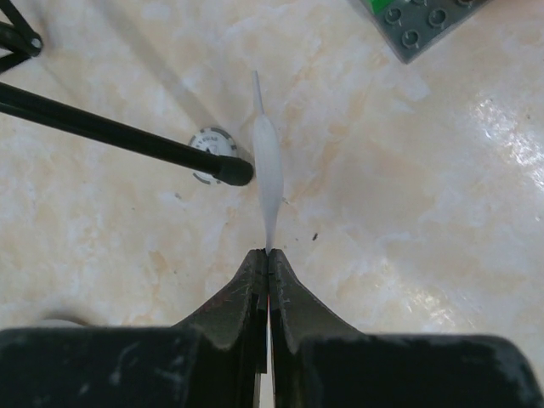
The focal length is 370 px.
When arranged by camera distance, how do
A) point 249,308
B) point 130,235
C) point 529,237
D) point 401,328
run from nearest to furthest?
point 249,308 < point 529,237 < point 401,328 < point 130,235

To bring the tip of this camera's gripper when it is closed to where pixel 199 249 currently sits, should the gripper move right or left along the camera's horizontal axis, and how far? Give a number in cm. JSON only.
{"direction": "left", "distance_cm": 5.3}

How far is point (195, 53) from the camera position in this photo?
258 mm

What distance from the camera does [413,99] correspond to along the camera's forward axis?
0.21 meters

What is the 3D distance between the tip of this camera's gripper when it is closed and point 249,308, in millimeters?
63

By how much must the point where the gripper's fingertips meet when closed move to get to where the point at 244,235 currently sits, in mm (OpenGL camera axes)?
(-18, -1, -114)

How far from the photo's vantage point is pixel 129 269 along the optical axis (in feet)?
1.00

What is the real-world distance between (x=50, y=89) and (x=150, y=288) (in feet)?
0.62

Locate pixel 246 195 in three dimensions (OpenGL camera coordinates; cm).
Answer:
(-1.8, 0.6, -25.8)

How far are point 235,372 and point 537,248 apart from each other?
8.46 inches

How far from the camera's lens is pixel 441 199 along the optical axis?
0.21m

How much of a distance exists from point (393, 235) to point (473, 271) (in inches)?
1.95

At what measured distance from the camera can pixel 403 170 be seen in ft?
0.72

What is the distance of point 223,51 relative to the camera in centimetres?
25.1

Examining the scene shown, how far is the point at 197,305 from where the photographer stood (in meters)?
0.28

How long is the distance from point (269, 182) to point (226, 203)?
0.10 meters

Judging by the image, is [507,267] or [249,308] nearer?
[249,308]

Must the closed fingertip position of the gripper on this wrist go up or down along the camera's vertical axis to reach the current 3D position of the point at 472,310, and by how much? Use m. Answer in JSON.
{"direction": "down", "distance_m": 0.042}

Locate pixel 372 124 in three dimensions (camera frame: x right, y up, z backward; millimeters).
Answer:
(61, 48, -222)

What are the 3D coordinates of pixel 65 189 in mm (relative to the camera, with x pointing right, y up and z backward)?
(-180, 12, -320)

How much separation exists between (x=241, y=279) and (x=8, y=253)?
35.2 centimetres

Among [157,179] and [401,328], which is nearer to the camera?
[401,328]

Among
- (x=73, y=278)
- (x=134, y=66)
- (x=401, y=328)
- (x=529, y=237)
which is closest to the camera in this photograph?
(x=529, y=237)

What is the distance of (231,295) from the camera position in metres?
0.10

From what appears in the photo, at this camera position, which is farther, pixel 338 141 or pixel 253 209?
pixel 253 209

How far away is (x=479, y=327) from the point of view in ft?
0.70

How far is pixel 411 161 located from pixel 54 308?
33.6cm
